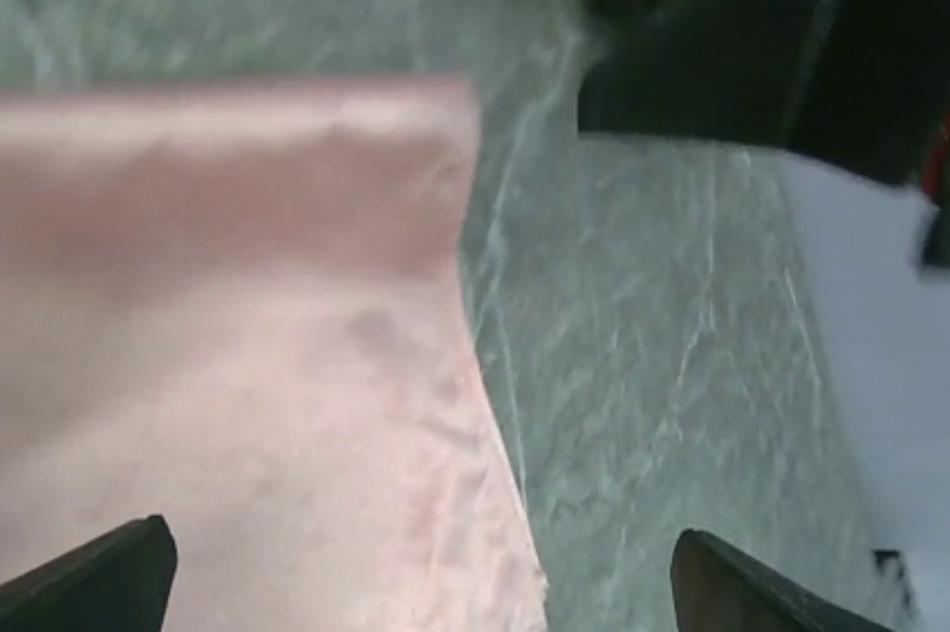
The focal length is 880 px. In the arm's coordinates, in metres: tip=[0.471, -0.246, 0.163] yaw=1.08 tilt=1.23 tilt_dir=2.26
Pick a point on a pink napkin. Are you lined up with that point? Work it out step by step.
Pink napkin: pixel (43, 321)
Where the gripper would land if it went straight down: (52, 558)
Error right in the image ≈ -0.009 m
Error up in the image ≈ 0.066 m
Image right, in the arm's axes = (cos(yaw), sin(yaw)) = (cos(1.08), sin(1.08)) = (0.471, 0.882)
Image up, in the arm's axes = (-sin(yaw), cos(yaw)) = (-0.882, 0.471)
Move = error right · image right + error up · image up = -0.009 · (0.471, 0.882) + 0.066 · (-0.882, 0.471) = (-0.062, 0.023) m
New position = tip + move = (0.471, -0.246) + (-0.062, 0.023) = (0.409, -0.223) m
Distance to move = √((-0.062)² + 0.023²) = 0.066 m
Lined up (within 0.02 m)? 0.066 ≥ 0.02, so no
